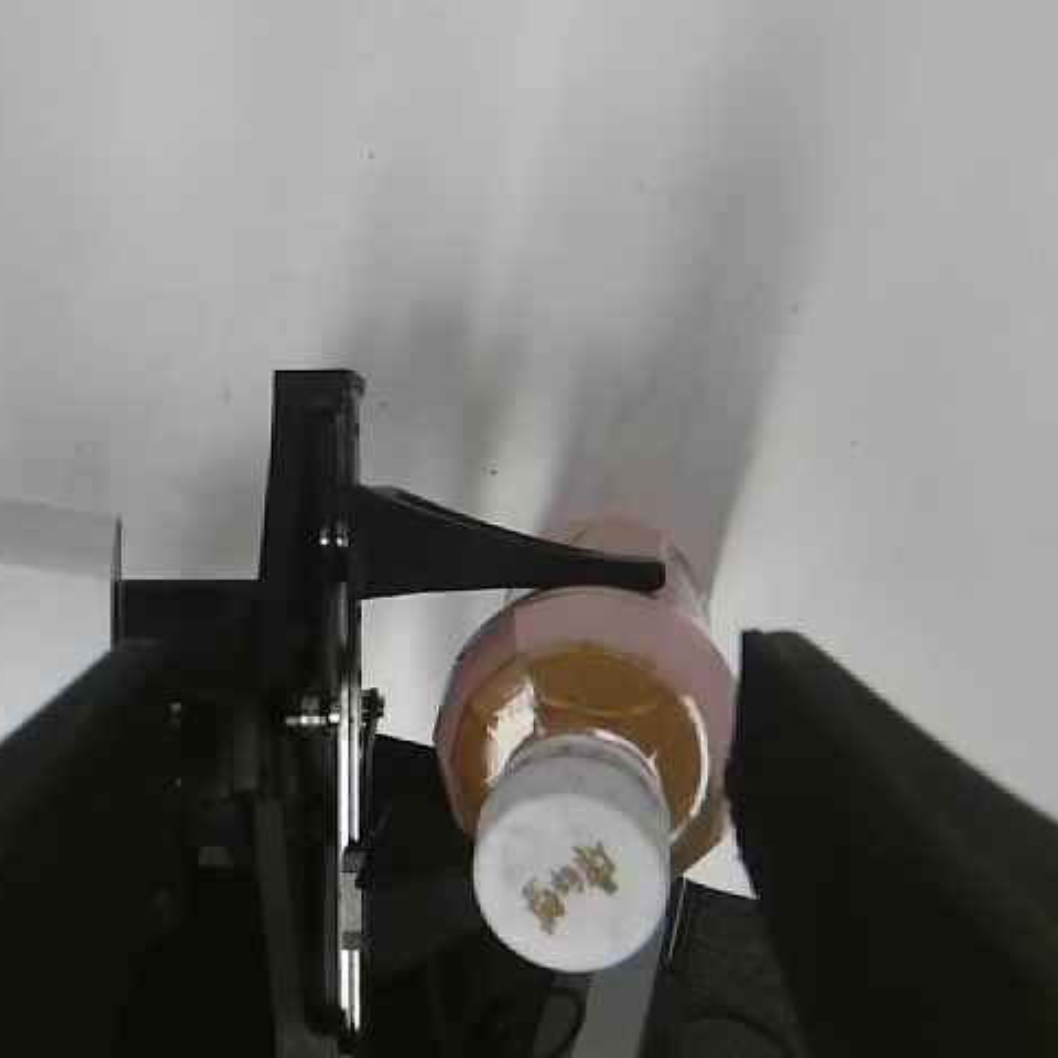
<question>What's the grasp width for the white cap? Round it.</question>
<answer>0.03 m.</answer>
